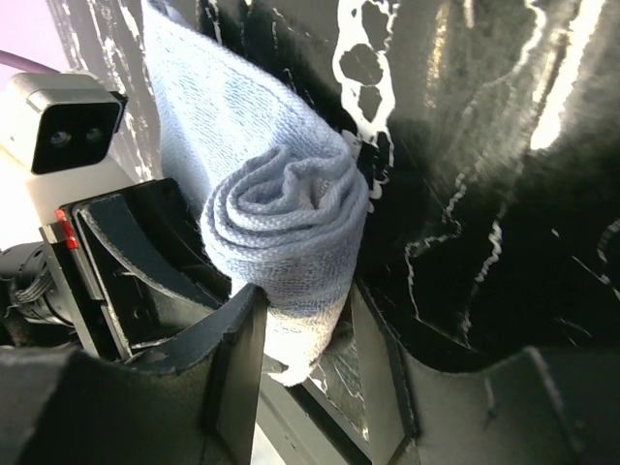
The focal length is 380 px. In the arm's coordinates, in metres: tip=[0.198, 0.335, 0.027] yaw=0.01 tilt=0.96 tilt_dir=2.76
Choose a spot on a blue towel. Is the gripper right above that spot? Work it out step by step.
Blue towel: at (274, 186)
Spot straight below the gripper: (309, 286)
Gap right in the image ≈ -0.006 m
Gap up in the image ≈ 0.043 m
Image right, in the arm's axes = (cos(yaw), sin(yaw)) = (cos(0.01), sin(0.01)) = (1.000, 0.010)
Image up, in the arm's axes = (-sin(yaw), cos(yaw)) = (-0.010, 1.000)
Move = gap right × image right + gap up × image up = -0.006 × (1.000, 0.010) + 0.043 × (-0.010, 1.000) = (-0.006, 0.043) m
Target = tip + move = (0.198, 0.335) + (-0.006, 0.043) = (0.192, 0.378) m
Distance to move = √((-0.006)² + 0.043²) = 0.043 m
Lined up (within 0.02 m)? 0.043 ≥ 0.02, so no
